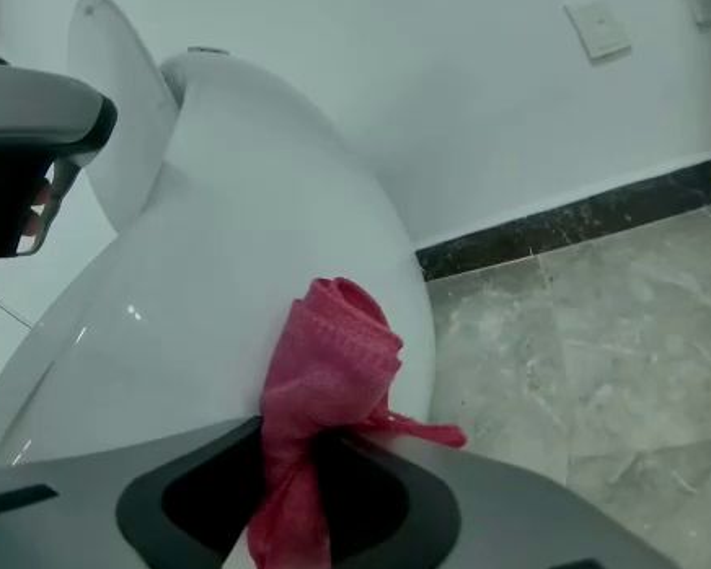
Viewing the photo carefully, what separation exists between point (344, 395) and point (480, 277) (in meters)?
0.532

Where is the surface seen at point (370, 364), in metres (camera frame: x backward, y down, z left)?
(-0.094, 0.031, -0.007)

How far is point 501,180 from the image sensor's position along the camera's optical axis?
430mm

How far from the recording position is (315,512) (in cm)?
8.6

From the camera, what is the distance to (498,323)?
1.428ft

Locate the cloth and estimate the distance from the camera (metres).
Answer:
(330, 354), 0.096 metres

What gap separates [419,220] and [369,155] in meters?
0.171

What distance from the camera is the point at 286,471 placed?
8.8 cm

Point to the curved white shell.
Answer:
(243, 201)

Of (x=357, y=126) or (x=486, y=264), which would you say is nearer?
(x=357, y=126)

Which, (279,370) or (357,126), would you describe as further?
(357,126)

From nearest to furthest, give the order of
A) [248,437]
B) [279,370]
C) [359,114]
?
[248,437] → [279,370] → [359,114]

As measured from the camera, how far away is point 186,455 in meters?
0.054

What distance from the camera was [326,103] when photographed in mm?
415

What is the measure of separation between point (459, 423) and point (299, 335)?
351 millimetres

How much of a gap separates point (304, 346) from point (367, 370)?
1.10 inches

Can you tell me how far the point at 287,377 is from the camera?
3.86 inches

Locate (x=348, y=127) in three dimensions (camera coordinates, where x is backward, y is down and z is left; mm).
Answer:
(-441, -300, 3)

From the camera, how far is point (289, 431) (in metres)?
0.091
